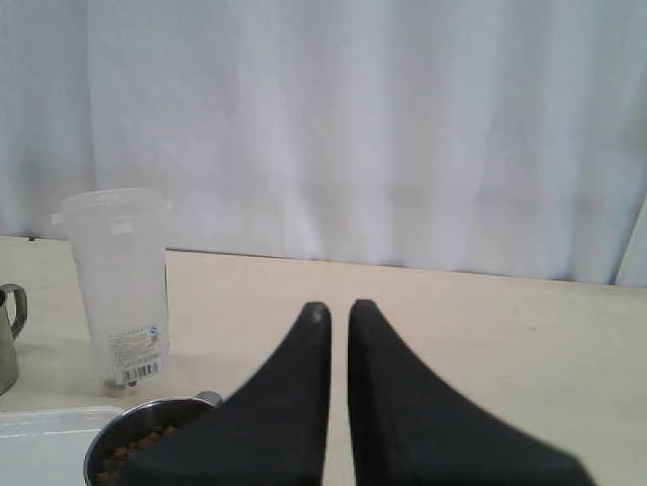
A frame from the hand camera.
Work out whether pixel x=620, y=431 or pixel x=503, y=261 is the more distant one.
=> pixel x=503, y=261
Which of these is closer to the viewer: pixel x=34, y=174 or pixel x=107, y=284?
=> pixel x=107, y=284
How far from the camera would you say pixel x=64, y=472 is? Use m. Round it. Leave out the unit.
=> 0.36
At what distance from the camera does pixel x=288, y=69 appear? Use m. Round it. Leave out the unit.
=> 0.60
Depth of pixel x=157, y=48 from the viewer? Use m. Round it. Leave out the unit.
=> 0.61
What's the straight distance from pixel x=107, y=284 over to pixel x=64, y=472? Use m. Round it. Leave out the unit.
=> 0.14
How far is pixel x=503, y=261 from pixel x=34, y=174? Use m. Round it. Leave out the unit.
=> 0.65
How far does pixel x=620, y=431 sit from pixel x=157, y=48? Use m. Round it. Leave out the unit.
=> 0.62
